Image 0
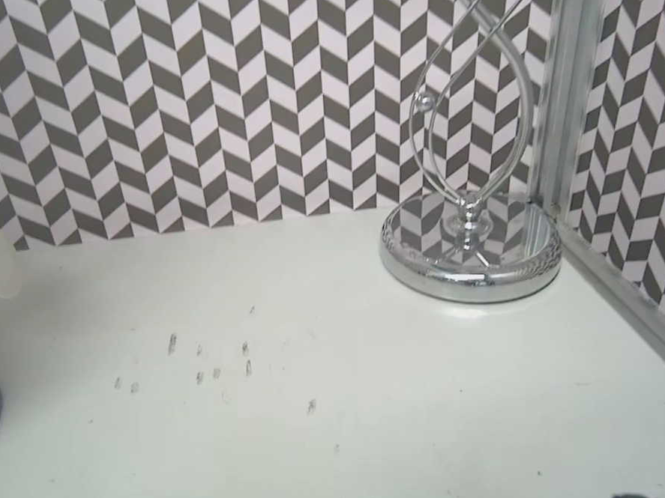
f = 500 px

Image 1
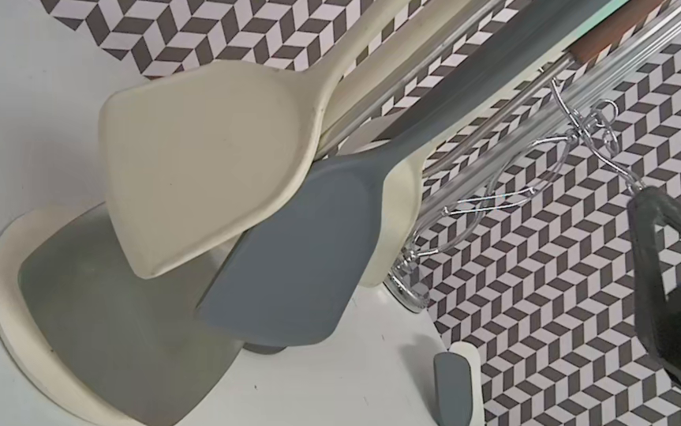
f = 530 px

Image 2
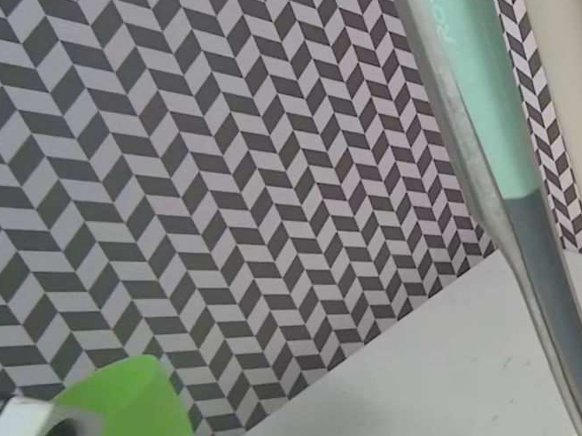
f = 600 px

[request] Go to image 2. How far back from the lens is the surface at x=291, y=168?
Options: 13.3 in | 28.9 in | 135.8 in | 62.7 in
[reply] 28.9 in
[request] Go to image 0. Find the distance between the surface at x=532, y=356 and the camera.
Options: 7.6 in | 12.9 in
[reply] 12.9 in
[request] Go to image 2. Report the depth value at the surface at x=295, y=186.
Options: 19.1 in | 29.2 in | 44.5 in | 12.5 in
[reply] 29.2 in
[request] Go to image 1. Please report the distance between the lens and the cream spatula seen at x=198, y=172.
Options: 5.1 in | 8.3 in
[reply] 8.3 in
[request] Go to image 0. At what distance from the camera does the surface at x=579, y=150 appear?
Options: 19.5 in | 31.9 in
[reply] 19.5 in
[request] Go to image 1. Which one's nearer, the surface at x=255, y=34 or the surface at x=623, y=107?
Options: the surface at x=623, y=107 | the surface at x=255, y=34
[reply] the surface at x=255, y=34
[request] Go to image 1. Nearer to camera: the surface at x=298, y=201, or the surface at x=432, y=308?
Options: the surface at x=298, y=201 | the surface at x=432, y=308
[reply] the surface at x=298, y=201
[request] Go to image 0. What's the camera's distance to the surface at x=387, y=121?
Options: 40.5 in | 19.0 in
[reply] 19.0 in
